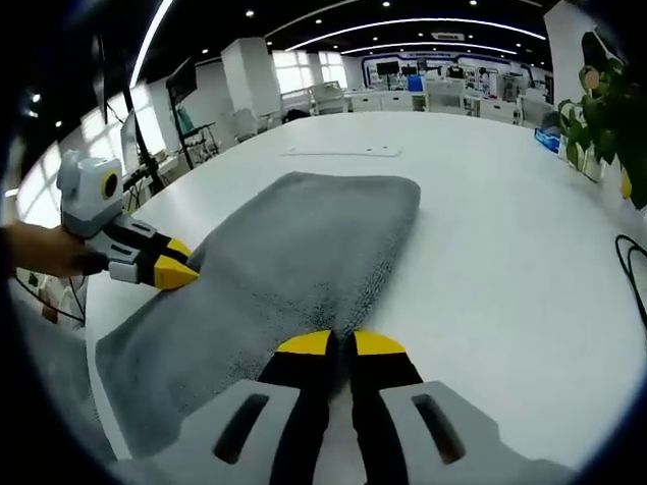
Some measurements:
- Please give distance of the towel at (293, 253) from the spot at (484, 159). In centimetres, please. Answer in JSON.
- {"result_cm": 36}
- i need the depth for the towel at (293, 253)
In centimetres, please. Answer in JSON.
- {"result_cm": 17}
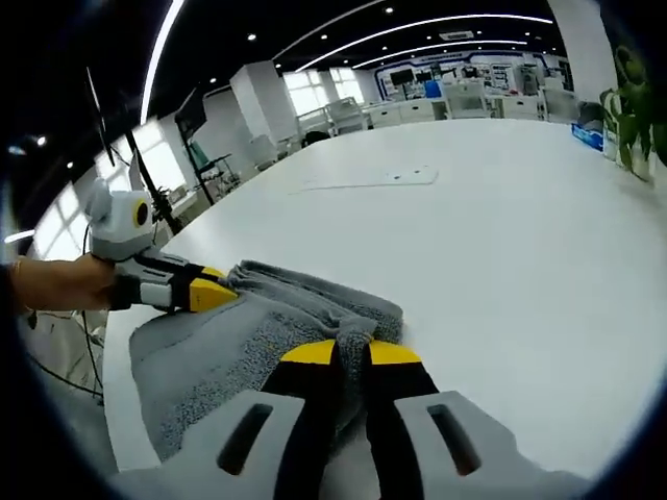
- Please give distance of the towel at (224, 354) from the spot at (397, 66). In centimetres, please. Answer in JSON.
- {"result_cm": 741}
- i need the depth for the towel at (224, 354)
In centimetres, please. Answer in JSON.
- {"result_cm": 12}
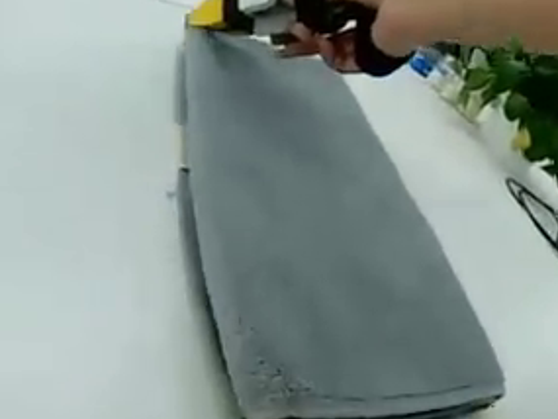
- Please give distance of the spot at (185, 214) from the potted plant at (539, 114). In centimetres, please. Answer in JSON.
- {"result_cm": 70}
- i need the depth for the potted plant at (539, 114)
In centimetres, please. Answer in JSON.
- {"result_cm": 64}
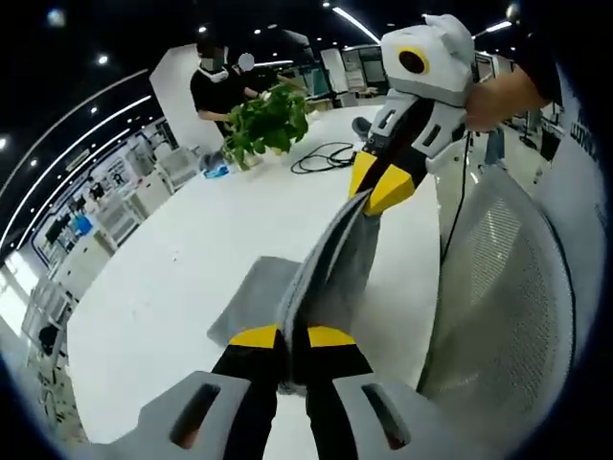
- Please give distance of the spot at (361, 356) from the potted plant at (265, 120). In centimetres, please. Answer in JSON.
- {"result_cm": 70}
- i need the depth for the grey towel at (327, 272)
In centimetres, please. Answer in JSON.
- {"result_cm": 13}
